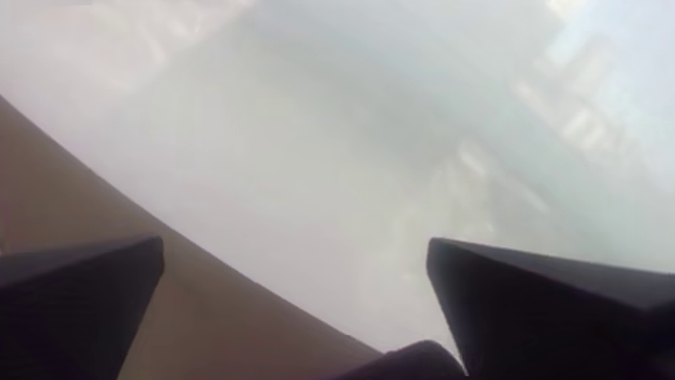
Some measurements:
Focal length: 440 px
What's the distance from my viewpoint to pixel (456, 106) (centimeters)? The depth is 35.3 cm.
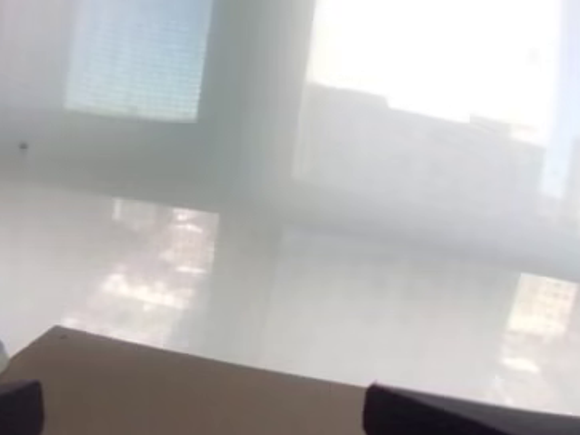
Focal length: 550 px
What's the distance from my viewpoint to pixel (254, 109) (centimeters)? The depth is 66.9 cm.
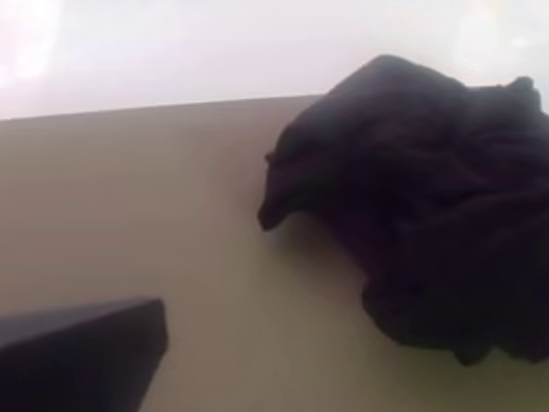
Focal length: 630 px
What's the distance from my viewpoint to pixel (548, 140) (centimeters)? The depth is 41.7 cm.
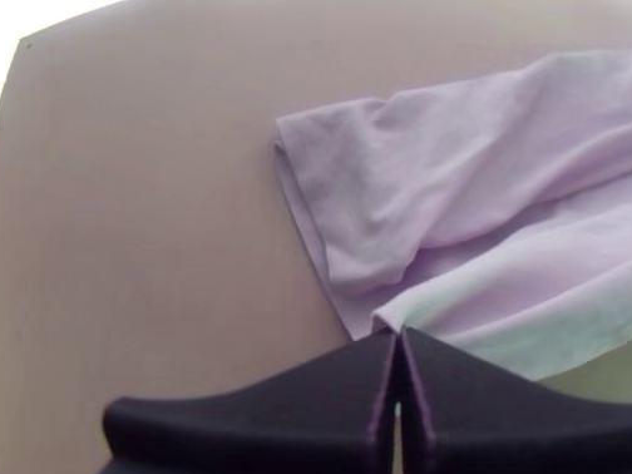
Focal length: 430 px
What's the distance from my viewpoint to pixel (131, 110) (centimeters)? The depth is 34.8 cm.
